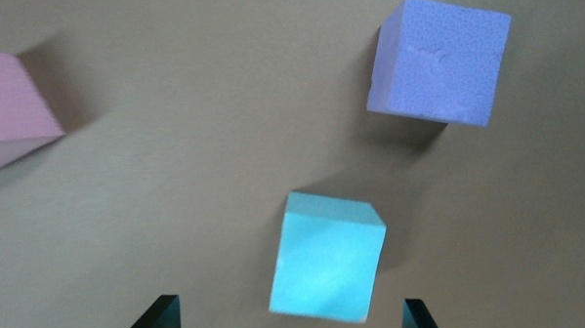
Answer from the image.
<question>If the aim is to nudge the sky-blue block at column 333, row 237 so it ends up nearer the pink block at column 29, row 126, should the gripper contact the sky-blue block at column 333, row 237 on its right or left side from the camera's perspective?</question>
<answer>right</answer>
<question>After a horizontal flip of the picture, which one should I tell a viewer is the leftmost, the sky-blue block at column 333, row 237 or the pink block at column 29, row 126?</question>
<answer>the sky-blue block</answer>
